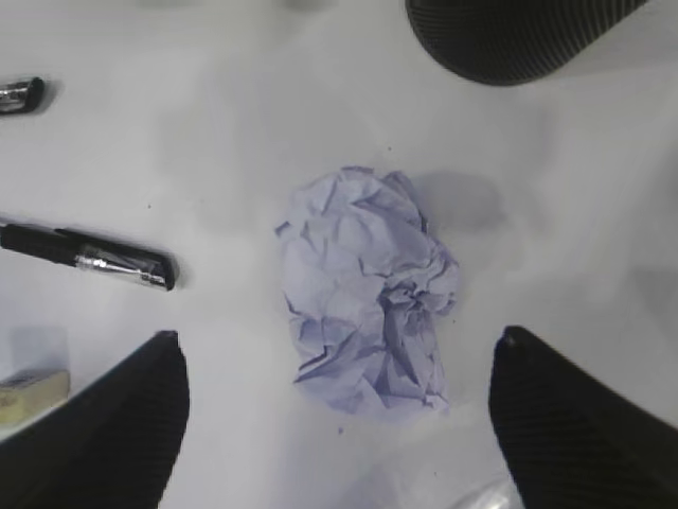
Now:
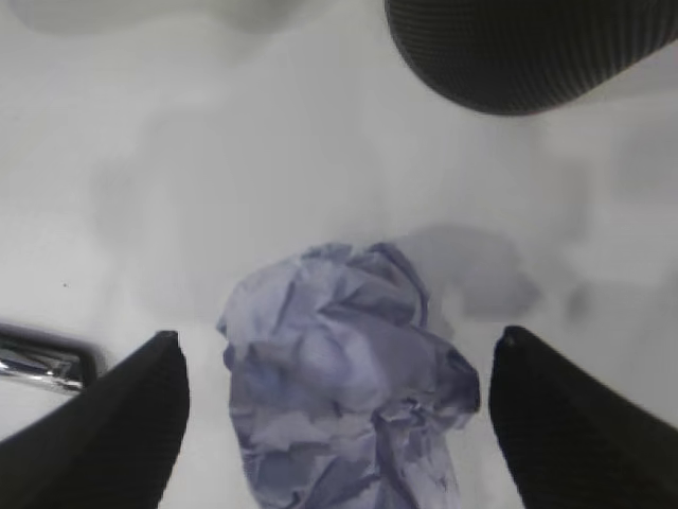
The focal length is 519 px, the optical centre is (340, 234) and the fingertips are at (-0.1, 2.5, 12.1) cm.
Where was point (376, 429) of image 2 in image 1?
[385, 309]
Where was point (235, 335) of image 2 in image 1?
[295, 219]
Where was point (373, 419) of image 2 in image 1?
[382, 301]
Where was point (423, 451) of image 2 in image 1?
[418, 330]
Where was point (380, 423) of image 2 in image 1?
[388, 305]
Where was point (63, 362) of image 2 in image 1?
[148, 263]
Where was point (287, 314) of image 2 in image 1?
[331, 203]
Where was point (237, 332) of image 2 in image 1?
[297, 216]
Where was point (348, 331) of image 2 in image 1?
[371, 216]
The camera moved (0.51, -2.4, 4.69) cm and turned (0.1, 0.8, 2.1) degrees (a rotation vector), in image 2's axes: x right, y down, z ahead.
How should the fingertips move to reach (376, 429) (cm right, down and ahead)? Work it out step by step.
Same point in image 1: (385, 309)
Lens distortion: small
Corrected for the turn = (385, 309) rotated by (-0.1, -0.8, -2.1) degrees = (380, 308)
Parallax in y = 308 - 429 = -121 px
Pixels from centre = 308 - 234 = 74 px
Depth = (focal length × move down - pixels from centre × move ahead) / parallax = (519 × (-2.4) - 74 × 4.69) / (-121) = (-1245.6 - 347.06) / (-121) = -1592.66 / (-121) = 13.2 cm
Right of the camera = (x - centre x) × depth / focal length = (376 - 340) × 13.2 / 519 = 0.9 cm
Down from the camera = (y - centre y) × depth / focal length = (429 - 234) × 13.2 / 519 = 5.0 cm
Offset = (right, down, depth) - fingertips = (0.9, 5.0, 13.2) - (-0.1, 2.5, 12.1) = (1.0, 2.5, 1.1) cm
Between the fingers? no
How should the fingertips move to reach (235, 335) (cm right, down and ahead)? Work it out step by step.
Same point in image 1: (295, 219)
Lens distortion: small
Corrected for the turn = (295, 219) rotated by (-0.1, -0.8, -2.1) degrees = (287, 222)
Parallax in y = 222 - 335 = -113 px
Pixels from centre = 222 - 234 = -12 px
Depth = (focal length × move down - pixels from centre × move ahead) / parallax = (519 × (-2.4) - (-12) × 4.69) / (-113) = (-1245.6 - (-56.28)) / (-113) = -1189.32 / (-113) = 10.5 cm
Right of the camera = (x - centre x) × depth / focal length = (235 - 340) × 10.5 / 519 = -2.1 cm
Down from the camera = (y - centre y) × depth / focal length = (335 - 234) × 10.5 / 519 = 2.0 cm
Offset = (right, down, depth) - fingertips = (-2.1, 2.0, 10.5) - (-0.1, 2.5, 12.1) = (-2.0, -0.5, -1.6) cm
Between the fingers? maybe
